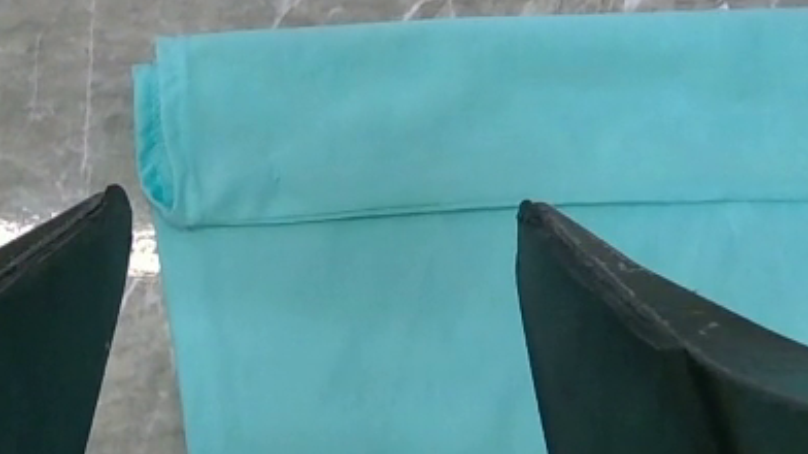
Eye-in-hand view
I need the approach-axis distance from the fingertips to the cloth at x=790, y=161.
~16 cm
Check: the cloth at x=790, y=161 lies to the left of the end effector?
nope
